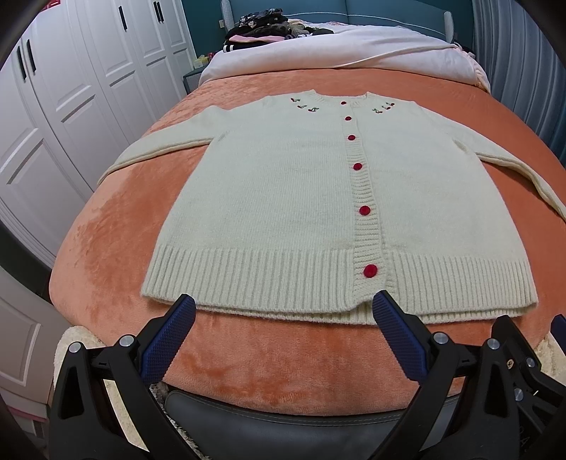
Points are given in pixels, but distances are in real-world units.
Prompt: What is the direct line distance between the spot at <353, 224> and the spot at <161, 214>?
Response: 25 cm

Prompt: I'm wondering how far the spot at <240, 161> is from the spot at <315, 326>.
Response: 25 cm

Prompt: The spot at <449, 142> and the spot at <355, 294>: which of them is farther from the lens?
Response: the spot at <449, 142>

